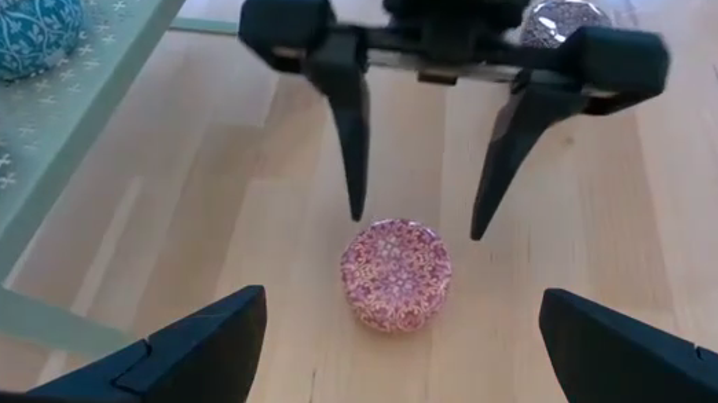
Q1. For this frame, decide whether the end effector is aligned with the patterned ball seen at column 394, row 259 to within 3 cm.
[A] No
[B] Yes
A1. A

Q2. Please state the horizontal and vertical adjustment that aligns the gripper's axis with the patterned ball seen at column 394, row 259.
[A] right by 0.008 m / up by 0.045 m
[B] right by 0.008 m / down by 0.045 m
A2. B

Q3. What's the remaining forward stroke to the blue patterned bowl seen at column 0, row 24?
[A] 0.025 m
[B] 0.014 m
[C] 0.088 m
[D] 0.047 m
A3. C

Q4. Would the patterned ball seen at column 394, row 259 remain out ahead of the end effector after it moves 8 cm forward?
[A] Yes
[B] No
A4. A

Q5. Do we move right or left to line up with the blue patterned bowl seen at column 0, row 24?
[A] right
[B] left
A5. B

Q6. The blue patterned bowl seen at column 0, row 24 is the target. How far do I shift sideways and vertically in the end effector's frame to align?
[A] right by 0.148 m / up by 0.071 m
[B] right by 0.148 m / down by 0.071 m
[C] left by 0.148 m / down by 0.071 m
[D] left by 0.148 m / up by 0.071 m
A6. D

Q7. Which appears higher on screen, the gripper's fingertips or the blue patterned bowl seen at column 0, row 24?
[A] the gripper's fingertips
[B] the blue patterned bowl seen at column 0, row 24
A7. B

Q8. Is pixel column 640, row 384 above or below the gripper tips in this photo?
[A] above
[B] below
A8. B

